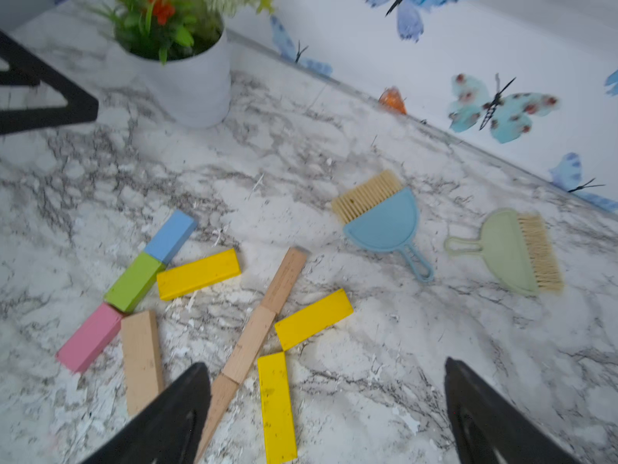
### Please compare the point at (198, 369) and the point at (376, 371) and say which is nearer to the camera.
point at (198, 369)

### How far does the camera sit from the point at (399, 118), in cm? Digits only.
45.0

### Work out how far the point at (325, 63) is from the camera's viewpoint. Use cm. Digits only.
48.2

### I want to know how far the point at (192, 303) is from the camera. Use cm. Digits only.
31.8

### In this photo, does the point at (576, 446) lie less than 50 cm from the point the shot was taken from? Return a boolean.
true

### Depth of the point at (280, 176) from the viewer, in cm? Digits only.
38.8

